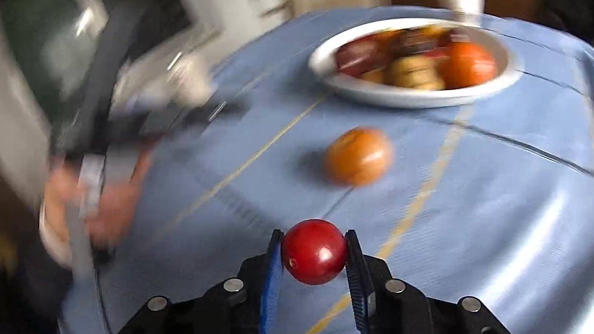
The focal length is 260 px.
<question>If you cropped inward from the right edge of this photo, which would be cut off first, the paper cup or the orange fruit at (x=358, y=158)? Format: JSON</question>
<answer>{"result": "the paper cup"}</answer>
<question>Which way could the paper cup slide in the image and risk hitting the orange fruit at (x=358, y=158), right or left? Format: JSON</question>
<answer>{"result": "left"}</answer>
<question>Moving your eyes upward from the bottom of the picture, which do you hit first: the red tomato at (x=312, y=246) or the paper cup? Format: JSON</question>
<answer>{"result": "the red tomato"}</answer>
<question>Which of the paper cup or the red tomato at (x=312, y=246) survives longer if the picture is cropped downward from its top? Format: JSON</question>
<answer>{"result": "the red tomato"}</answer>
